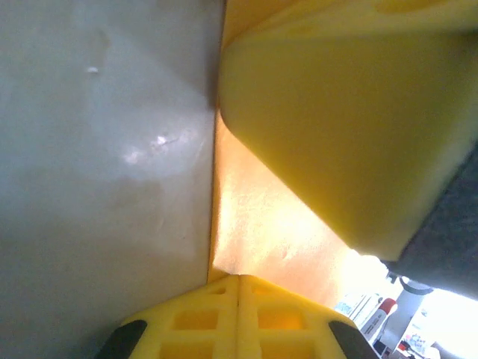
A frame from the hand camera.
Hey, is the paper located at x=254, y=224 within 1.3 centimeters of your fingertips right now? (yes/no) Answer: no
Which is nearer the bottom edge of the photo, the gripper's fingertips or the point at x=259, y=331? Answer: the point at x=259, y=331
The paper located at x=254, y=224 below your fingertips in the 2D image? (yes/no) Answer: no
